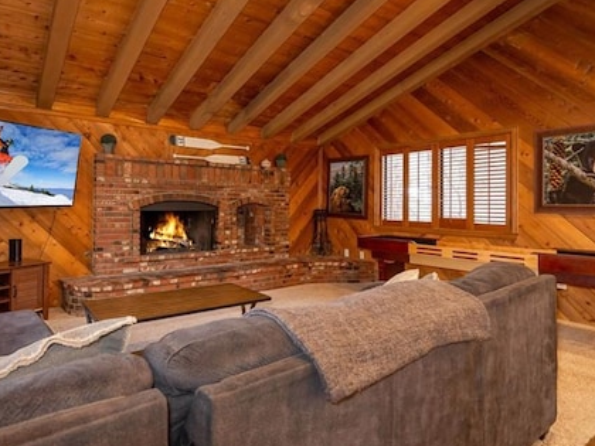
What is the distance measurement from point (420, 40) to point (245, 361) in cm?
443

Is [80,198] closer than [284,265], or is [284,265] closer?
[80,198]

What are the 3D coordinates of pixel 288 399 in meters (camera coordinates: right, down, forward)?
(-0.03, 0.47, 1.12)

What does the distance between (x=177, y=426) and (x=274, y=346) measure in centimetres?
33

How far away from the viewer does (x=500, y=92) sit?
5.11 metres

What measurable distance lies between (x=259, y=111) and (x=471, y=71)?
264 centimetres

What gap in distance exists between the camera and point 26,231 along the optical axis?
4061mm

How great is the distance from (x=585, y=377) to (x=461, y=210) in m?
2.49

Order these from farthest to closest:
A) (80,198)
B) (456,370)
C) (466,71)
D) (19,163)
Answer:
(466,71), (80,198), (19,163), (456,370)

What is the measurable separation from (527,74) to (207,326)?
5.07 metres

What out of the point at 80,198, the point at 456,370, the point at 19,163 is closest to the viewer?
the point at 456,370

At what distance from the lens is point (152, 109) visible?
4.71 metres

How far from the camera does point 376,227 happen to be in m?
6.34

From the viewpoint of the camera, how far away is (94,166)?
447 centimetres

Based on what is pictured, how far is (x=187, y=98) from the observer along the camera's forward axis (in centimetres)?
486

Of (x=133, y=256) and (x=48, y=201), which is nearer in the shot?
(x=48, y=201)

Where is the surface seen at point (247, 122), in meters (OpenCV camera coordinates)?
(-0.72, -1.39, 5.50)

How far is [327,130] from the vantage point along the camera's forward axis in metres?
6.58

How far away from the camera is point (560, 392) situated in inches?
122

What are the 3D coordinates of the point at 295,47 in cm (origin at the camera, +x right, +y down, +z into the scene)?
(-4, -192, 439)

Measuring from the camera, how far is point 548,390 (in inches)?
93.7

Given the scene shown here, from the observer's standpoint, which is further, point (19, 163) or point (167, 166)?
point (167, 166)

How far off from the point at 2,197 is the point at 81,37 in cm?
177
